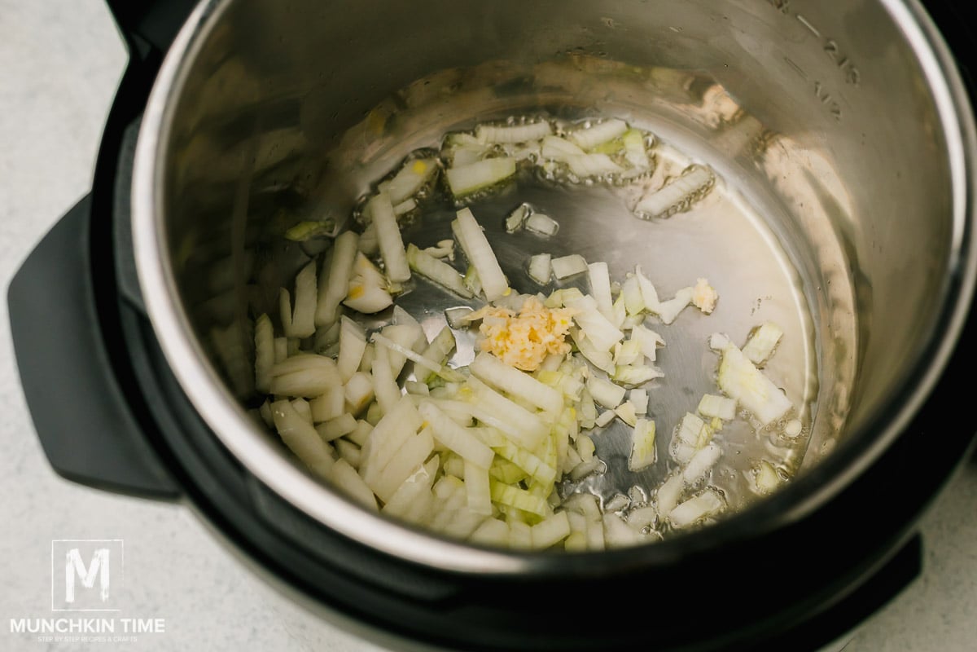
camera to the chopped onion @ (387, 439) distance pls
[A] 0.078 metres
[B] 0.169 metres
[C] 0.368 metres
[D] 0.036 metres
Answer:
[C] 0.368 metres
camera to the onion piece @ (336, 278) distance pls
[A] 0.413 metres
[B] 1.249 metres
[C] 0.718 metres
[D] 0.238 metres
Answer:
[A] 0.413 metres
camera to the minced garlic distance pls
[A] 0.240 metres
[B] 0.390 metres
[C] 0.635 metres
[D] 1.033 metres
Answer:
[B] 0.390 metres
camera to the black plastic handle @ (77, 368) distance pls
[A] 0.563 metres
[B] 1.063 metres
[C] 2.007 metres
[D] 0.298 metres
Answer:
[D] 0.298 metres
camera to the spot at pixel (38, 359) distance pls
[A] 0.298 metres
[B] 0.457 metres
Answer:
[A] 0.298 metres
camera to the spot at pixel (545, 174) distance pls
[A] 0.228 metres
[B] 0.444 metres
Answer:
[B] 0.444 metres
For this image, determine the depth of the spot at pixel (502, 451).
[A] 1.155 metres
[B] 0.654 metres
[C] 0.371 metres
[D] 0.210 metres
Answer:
[C] 0.371 metres
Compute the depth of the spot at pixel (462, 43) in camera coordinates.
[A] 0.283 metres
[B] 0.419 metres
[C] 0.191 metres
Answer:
[B] 0.419 metres
